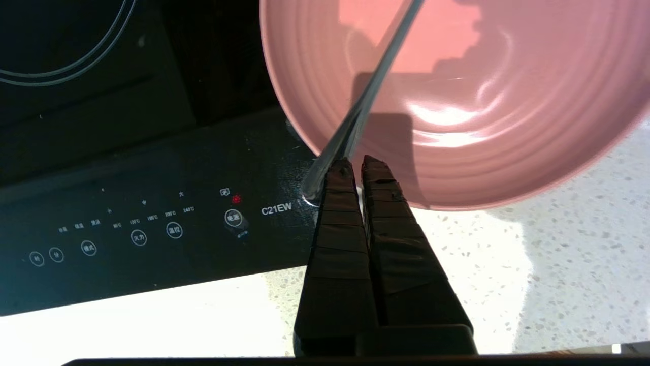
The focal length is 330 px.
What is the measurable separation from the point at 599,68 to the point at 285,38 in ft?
0.549

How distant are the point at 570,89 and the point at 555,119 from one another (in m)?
0.017

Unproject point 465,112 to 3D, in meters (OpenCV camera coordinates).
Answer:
(0.086, -0.046, 0.199)

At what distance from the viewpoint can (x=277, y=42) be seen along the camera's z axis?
17.4cm

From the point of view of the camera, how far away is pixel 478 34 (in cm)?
18.5

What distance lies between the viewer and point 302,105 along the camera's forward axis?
0.187m

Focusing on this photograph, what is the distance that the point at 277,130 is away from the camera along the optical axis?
0.682ft

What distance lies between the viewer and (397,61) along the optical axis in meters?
0.194

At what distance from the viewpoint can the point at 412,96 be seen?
20.1 centimetres

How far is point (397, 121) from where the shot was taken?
0.667 ft

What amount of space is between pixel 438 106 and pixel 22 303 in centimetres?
38.6

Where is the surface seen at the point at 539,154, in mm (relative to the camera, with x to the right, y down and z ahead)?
(121, -19, 183)

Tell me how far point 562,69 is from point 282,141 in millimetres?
165

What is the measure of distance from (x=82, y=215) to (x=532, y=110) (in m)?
0.321

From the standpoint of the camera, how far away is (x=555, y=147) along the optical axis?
0.180 meters

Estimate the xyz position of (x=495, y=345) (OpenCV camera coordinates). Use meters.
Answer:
(0.125, 0.115, 0.237)

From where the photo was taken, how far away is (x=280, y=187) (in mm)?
216
